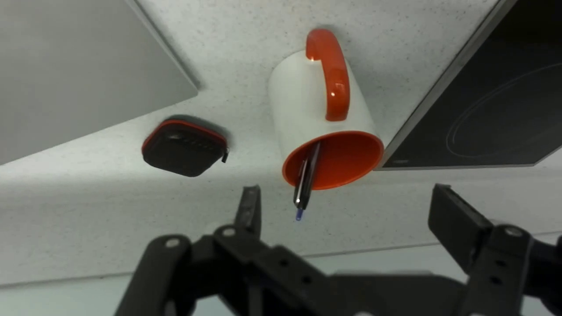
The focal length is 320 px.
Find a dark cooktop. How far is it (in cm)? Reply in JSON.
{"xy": [496, 105], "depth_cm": 38.4}
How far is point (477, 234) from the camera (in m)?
0.124
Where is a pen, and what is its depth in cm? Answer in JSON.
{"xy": [308, 175], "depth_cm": 27.2}
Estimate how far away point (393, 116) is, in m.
0.378
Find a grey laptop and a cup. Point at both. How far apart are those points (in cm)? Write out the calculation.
Grey laptop: at (79, 75), depth ≈ 24.5 cm
Cup: at (301, 105), depth ≈ 24.6 cm
Offset across the image ≈ 17.0 cm
Depth offset = 24.6 − 24.5 = 0.1 cm
Distance = √(offset across the image² + depth offset²) = √(17.0² + 0.1²) = 17.0 cm
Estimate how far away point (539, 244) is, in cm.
11.7
